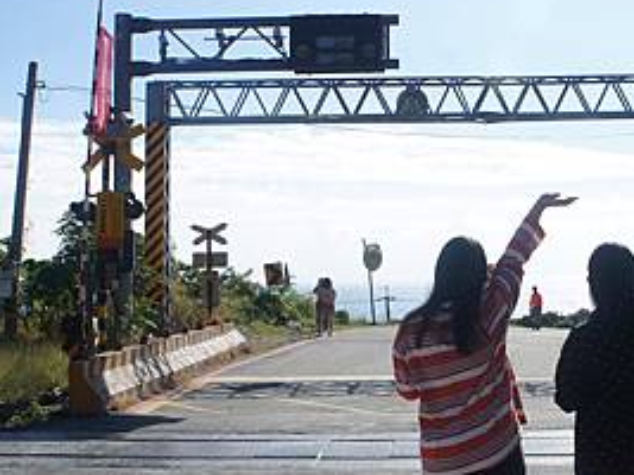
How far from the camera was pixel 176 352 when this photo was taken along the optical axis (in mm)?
20445

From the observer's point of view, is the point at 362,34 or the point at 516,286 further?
the point at 362,34

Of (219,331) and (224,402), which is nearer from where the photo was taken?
(224,402)

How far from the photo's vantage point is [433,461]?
212 inches

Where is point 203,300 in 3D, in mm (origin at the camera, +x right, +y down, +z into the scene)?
(-2609, 1455, 29906)

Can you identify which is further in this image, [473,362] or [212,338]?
[212,338]

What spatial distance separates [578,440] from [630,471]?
0.93 ft

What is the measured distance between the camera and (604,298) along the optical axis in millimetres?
5140

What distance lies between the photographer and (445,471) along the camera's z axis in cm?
536

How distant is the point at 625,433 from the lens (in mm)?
5066

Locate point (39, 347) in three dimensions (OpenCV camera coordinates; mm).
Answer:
(-4018, 1609, 19068)

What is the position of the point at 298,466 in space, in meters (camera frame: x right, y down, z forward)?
(-0.16, 2.03, 11.36)

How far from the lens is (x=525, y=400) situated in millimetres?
16964

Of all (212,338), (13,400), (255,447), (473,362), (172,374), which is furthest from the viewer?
(212,338)

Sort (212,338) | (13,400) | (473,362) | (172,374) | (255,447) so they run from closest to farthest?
(473,362) → (255,447) → (13,400) → (172,374) → (212,338)

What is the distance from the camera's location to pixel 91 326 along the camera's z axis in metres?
16.4

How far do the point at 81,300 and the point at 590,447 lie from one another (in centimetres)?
1186

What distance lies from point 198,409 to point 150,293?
6419mm

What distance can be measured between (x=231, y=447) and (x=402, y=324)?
7.65 metres

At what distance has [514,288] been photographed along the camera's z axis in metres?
5.41

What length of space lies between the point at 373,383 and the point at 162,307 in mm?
4523

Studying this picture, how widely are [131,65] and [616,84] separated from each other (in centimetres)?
1375

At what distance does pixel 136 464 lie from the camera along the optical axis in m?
11.7
